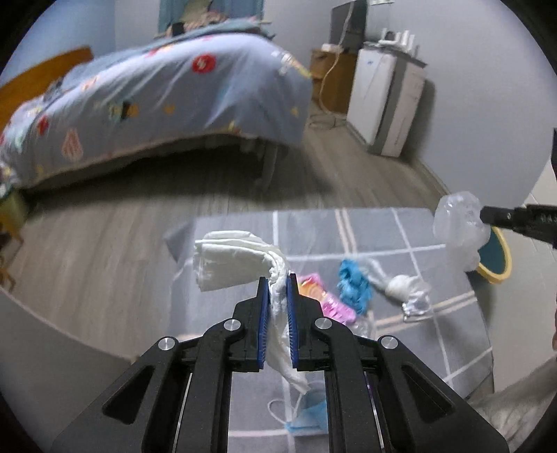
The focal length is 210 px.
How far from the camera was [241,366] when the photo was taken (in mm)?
62

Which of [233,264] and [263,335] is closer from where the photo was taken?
[263,335]

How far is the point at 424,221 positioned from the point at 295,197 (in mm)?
464

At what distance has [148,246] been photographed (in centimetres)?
58.4

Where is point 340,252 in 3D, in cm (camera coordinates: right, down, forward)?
(10.1, 3.6, 33.8)

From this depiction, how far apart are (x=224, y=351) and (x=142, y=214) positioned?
781 millimetres

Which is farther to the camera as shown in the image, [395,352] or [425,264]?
[425,264]

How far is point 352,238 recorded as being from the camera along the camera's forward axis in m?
0.36

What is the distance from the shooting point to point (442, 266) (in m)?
0.32

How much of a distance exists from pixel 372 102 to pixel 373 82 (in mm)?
119

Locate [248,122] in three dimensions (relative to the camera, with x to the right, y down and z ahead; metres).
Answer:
(-0.092, -0.321, 0.577)

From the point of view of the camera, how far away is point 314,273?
312 mm

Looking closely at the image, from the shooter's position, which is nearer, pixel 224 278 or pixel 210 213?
pixel 224 278

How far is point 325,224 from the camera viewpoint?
14.68 inches

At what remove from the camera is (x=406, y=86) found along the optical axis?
72.9cm

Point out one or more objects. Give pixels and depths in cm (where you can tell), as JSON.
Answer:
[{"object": "blue mask", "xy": [310, 415]}, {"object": "pink wrapper", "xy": [327, 300], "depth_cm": 24.7}, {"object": "blue glove", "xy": [353, 284], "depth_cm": 26.9}, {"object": "white wad", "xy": [400, 286], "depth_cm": 26.9}, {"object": "white crumpled tissue", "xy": [230, 260], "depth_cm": 13.0}, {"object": "blue patterned cover", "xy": [157, 105], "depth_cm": 53.2}]

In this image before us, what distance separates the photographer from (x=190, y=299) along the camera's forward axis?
26.9 cm

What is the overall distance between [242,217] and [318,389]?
0.964 feet
